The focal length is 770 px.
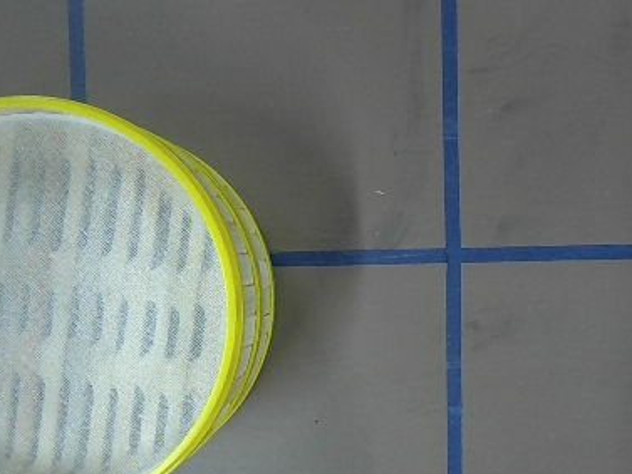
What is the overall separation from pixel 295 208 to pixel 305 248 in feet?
0.089

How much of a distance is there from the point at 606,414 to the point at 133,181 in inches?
13.10

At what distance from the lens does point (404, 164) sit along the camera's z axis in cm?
50.8

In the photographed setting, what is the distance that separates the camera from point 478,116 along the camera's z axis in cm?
50.3

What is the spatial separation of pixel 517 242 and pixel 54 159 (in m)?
0.284

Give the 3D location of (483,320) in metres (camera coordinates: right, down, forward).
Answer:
(0.111, 0.055, 0.503)

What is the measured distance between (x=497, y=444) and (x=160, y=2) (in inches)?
14.37

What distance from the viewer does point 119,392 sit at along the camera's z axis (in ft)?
1.428

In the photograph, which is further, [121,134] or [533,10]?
[533,10]

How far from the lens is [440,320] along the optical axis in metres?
0.506

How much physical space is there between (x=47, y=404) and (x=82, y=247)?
9.0 cm

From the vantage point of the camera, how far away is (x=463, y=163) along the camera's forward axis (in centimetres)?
50.4

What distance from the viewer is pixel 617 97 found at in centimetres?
49.5

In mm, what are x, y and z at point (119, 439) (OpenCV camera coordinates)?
(-109, 113, 435)

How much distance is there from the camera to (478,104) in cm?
50.3

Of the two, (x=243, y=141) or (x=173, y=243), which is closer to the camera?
(x=173, y=243)

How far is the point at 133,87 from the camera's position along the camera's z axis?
523mm

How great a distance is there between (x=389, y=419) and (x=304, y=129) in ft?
0.656

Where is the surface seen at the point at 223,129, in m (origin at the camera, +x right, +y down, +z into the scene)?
(-0.060, -0.070, 0.518)

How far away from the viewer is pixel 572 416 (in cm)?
49.8
